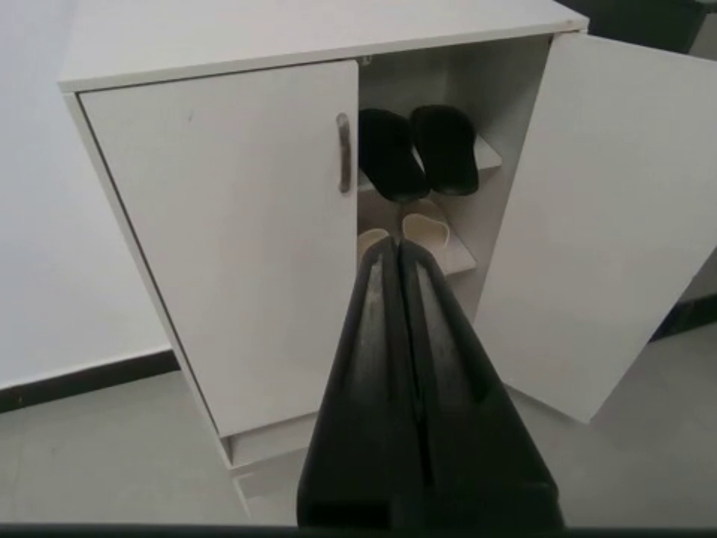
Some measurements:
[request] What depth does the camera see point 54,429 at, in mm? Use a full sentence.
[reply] Point 54,429 appears at a camera distance of 1101 millimetres.
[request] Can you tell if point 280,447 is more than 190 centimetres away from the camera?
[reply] no
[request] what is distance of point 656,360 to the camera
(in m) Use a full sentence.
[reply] Point 656,360 is at a depth of 1.281 metres.
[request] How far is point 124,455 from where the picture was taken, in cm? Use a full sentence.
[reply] From where the picture was taken, point 124,455 is about 106.9 centimetres away.
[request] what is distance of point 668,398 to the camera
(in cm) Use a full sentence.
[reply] From the viewpoint of this photo, point 668,398 is 120.7 centimetres away.
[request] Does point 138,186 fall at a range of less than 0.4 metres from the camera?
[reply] no
